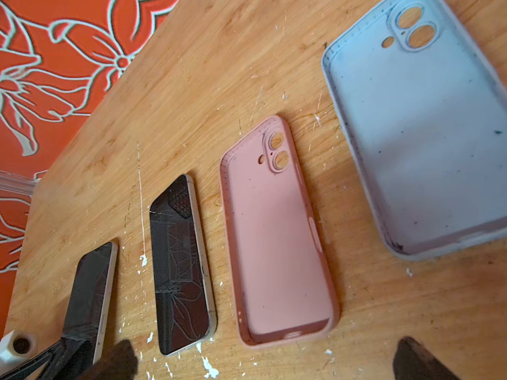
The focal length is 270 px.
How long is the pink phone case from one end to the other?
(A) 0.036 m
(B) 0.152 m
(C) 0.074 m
(B)
